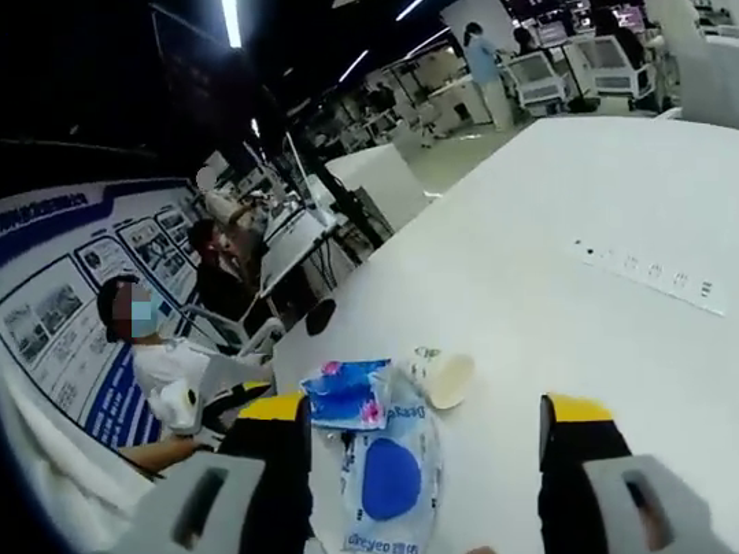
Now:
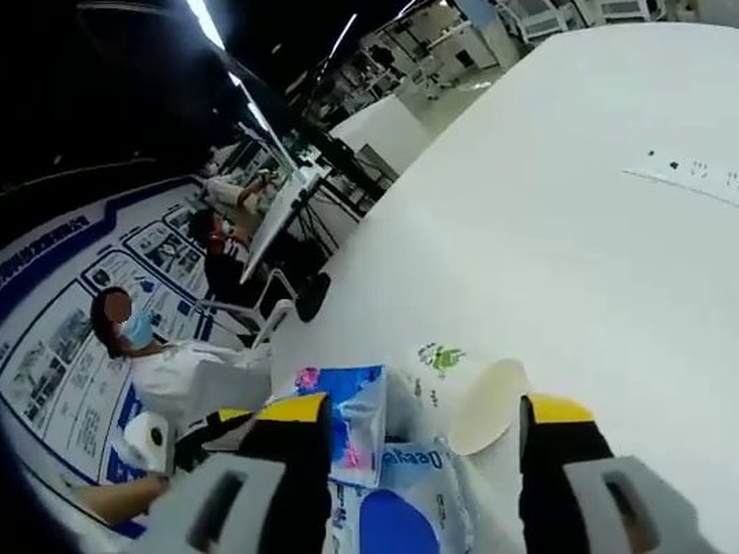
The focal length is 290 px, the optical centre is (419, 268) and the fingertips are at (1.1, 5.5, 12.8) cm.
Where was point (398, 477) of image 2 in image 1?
[395, 429]
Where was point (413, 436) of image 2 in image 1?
[408, 398]
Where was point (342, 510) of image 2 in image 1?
[351, 456]
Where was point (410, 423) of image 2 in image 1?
[406, 390]
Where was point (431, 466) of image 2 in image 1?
[417, 418]
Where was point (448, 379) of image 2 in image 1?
[432, 363]
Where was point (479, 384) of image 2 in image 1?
[447, 366]
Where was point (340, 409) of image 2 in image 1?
[368, 377]
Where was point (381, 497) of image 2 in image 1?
[382, 443]
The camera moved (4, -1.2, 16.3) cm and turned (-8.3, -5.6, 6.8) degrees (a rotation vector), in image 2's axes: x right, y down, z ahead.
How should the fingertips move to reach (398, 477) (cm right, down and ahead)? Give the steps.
Same point in image 1: (395, 429)
Lens distortion: too large to triangulate
Depth ≈ 18.1 cm
Right of the camera ≈ -1.6 cm
Down from the camera ≈ 16.2 cm
Offset = (right, down, depth) − fingertips = (-1.6, 16.2, 18.1) − (1.1, 5.5, 12.8) = (-2.7, 10.7, 5.3) cm
If I closed now, would that point be between the fingertips? no
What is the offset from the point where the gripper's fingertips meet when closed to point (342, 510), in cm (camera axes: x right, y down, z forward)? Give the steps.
Same point in image 1: (351, 456)
Lens distortion: too large to triangulate
Depth ≈ 18.2 cm
Right of the camera ≈ -6.8 cm
Down from the camera ≈ 21.5 cm
Offset = (right, down, depth) − fingertips = (-6.8, 21.5, 18.2) − (1.1, 5.5, 12.8) = (-7.9, 16.0, 5.4) cm
If I closed now, would that point be between the fingertips? no
